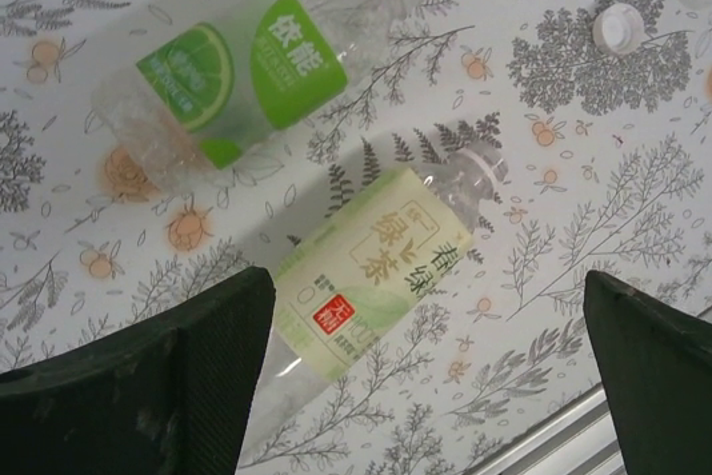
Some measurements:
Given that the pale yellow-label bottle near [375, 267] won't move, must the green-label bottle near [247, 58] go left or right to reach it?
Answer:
right
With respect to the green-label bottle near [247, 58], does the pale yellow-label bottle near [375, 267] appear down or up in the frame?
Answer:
down
